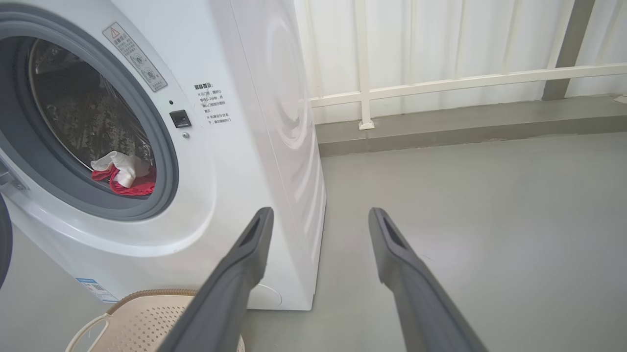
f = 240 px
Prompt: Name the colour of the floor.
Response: Grey

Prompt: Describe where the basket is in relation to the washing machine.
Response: The basket is on the floor in front of the washing machine.

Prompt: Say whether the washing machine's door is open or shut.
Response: The washing machine's door is open.

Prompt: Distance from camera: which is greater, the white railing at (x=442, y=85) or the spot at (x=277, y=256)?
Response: the white railing at (x=442, y=85)

